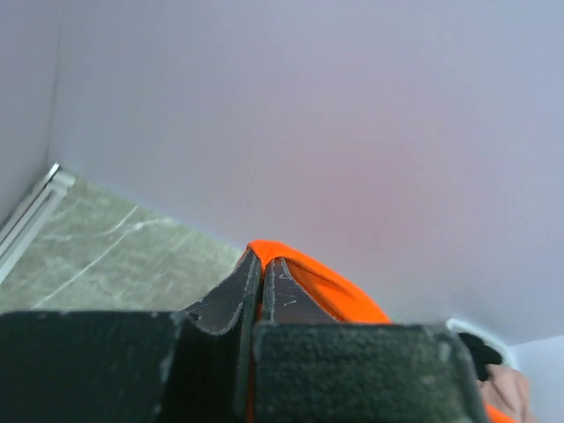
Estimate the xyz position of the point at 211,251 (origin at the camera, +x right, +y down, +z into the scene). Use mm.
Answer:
(-144, 78, 714)

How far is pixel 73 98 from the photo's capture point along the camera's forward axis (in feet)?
1.702

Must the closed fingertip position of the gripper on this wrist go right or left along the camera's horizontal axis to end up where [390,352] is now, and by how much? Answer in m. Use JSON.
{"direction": "right", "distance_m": 0.016}

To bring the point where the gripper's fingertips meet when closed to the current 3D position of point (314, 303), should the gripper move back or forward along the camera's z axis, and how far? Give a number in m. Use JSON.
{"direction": "back", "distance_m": 0.063}

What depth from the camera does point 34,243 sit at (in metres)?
0.545

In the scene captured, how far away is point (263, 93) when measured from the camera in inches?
18.37

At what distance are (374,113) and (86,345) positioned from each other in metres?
0.479

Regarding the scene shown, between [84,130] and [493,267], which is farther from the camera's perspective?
[493,267]

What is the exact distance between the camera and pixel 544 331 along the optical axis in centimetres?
85.7

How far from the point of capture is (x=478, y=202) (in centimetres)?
55.8

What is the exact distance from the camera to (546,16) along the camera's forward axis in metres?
0.356

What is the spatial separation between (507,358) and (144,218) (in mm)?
1003

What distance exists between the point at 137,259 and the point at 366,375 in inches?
25.75

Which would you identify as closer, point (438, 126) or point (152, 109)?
point (438, 126)

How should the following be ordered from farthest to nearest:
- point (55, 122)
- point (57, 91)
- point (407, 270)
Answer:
point (407, 270), point (55, 122), point (57, 91)

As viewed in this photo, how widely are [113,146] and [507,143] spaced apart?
0.608 meters

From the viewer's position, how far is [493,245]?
63.3 cm

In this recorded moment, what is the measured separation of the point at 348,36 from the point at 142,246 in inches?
19.41

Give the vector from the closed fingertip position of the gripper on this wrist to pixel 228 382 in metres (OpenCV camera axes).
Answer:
(-0.003, 0.010, -0.093)

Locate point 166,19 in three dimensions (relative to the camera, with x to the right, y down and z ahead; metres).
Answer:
(-0.138, -0.234, 0.412)

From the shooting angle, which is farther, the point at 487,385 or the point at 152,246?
the point at 487,385

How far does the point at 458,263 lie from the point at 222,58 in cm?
58.0

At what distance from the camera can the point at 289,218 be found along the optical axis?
0.655m

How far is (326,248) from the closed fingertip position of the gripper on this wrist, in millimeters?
571

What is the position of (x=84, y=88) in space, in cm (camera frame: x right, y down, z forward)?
(-29.0, -18.5, 50.4)

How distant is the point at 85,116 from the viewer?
1.781ft

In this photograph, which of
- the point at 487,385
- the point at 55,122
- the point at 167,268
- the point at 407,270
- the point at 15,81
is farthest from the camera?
the point at 487,385
